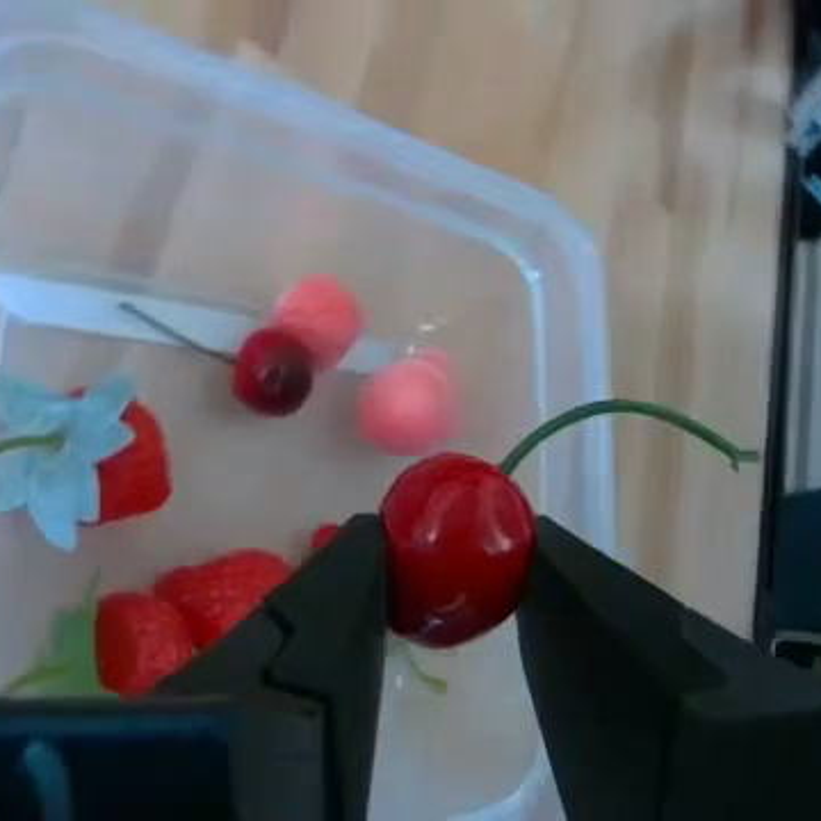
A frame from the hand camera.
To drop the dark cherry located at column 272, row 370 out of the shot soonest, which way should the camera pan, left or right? Right.
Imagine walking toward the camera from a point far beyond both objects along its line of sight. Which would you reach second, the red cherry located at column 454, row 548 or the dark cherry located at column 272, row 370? The red cherry.
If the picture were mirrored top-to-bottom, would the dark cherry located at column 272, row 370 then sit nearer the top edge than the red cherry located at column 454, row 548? No.
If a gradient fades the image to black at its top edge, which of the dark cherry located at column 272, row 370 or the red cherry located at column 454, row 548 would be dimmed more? The dark cherry.
